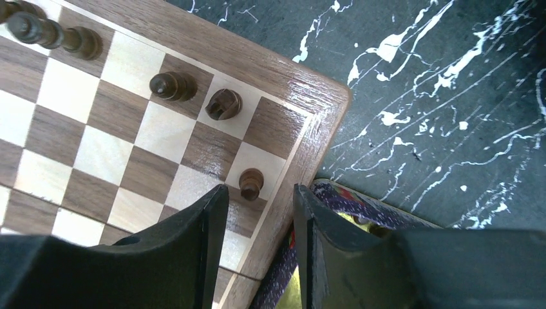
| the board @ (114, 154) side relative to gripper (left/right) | left |
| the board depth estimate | 17.4 centimeters |
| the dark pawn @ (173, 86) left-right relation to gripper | left |
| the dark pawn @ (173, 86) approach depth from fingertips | 2.9 centimeters |
